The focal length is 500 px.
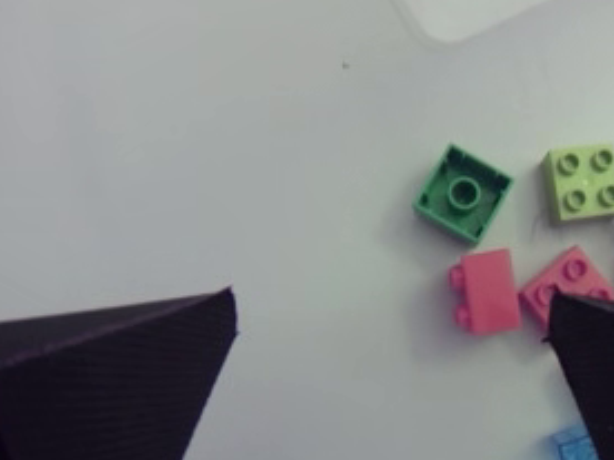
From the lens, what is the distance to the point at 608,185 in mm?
182

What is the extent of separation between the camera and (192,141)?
25.6cm

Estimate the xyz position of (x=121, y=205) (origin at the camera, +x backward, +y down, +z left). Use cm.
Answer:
(-26.2, -1.1, 10.1)

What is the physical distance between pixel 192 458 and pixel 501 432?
147mm

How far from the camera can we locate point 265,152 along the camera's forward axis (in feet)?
0.804

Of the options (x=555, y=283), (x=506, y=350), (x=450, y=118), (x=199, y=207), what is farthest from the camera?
(x=199, y=207)

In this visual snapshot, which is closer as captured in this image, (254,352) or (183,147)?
(254,352)

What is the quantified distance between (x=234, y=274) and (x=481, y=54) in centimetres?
16.1

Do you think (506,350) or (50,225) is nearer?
(506,350)

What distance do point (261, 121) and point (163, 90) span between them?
6.5 centimetres

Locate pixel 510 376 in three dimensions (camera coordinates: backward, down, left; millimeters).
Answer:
(-202, 66, -86)

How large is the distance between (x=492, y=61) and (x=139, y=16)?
0.693 ft

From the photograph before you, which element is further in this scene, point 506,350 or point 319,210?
point 319,210

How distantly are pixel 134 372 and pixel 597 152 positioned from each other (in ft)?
0.631

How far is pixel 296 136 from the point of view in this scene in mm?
242

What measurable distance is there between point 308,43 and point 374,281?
12.6cm

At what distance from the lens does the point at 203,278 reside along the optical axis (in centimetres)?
24.3

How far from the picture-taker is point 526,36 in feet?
0.726

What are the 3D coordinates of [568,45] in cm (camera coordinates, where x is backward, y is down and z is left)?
(-21.5, -9.2, -12.9)

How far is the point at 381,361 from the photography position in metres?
0.217

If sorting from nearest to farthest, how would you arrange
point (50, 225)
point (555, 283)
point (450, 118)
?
1. point (555, 283)
2. point (450, 118)
3. point (50, 225)

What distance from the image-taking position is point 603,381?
0.078m

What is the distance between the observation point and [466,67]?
0.744 feet
